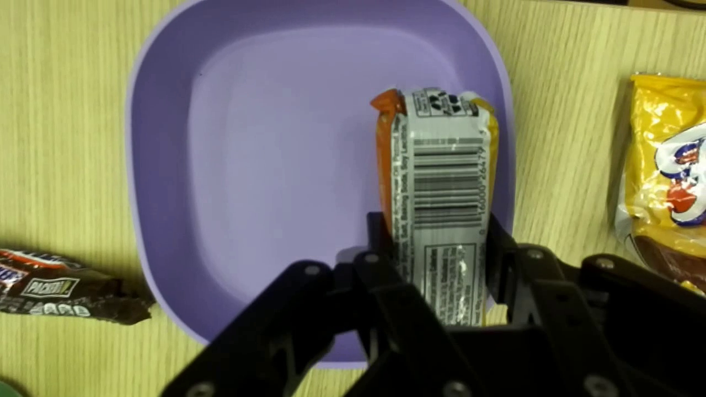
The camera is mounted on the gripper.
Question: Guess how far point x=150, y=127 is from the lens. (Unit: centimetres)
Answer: 20.5

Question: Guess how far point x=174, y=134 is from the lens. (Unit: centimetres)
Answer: 21.7

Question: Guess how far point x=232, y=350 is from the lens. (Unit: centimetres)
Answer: 8.8

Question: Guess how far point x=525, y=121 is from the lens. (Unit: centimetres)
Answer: 20.5

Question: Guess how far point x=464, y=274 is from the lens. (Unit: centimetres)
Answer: 14.8

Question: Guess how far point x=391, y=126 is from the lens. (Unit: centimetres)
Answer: 14.1

